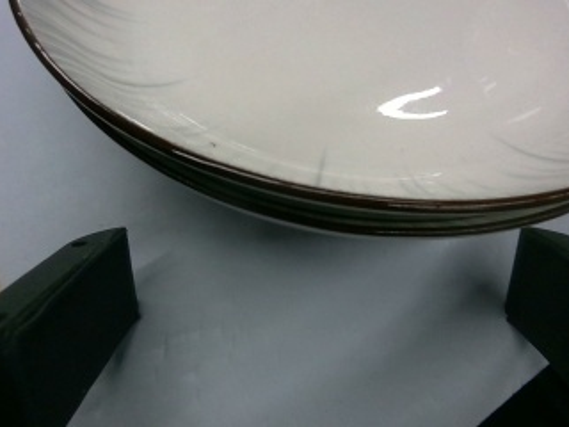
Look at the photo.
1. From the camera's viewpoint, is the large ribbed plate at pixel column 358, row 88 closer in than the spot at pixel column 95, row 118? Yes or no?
No
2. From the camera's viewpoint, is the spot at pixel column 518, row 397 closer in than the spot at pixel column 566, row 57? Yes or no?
Yes
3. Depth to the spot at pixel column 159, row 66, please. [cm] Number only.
10.0
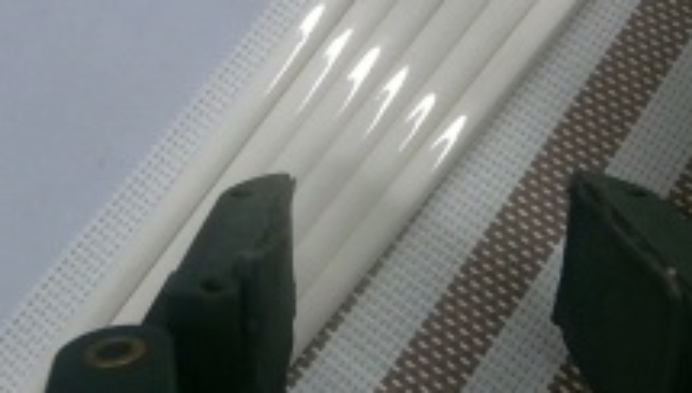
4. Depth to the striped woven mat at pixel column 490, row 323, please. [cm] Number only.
11.7
